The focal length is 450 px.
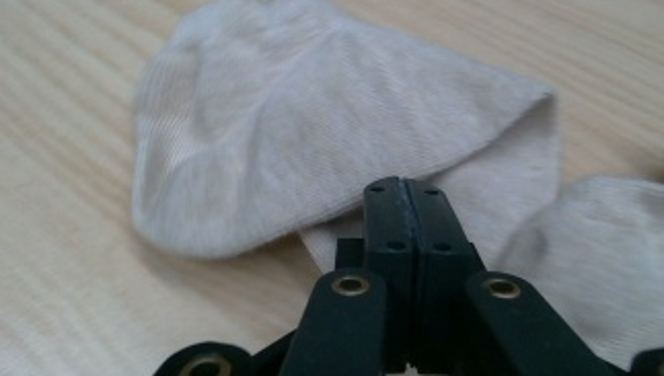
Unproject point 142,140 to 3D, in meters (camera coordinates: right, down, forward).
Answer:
(-0.047, -0.012, 0.115)

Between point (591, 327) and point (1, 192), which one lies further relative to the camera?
point (1, 192)

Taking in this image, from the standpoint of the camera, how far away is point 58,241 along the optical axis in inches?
4.50

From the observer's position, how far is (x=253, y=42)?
0.418 feet

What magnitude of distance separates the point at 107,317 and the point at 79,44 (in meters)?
0.090

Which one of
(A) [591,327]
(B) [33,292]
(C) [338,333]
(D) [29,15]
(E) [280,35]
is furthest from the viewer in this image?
(D) [29,15]

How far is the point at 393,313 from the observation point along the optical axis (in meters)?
0.077

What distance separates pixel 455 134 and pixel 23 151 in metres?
0.115

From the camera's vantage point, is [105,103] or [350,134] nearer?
[350,134]

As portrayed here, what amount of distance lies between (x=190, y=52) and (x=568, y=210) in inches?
4.14

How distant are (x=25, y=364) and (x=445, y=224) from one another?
95 millimetres

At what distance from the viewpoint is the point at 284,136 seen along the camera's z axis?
0.104 meters

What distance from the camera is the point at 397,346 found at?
0.078 metres

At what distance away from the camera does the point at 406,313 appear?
78 millimetres

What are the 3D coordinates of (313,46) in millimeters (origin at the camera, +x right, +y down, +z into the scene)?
(-5, -38, 122)

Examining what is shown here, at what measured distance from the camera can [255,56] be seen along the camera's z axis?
0.123 meters

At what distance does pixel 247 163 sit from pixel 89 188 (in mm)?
49

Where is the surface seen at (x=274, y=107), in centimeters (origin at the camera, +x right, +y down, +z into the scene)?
(-1.3, -1.9, 10.8)

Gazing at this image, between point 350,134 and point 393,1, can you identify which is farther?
point 393,1

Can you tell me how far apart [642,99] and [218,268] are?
5.63 inches

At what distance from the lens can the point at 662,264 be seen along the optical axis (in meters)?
0.100

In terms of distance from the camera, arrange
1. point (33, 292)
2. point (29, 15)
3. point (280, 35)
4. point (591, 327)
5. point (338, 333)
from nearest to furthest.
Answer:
point (338, 333), point (591, 327), point (33, 292), point (280, 35), point (29, 15)

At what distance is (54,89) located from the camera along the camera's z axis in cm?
13.7
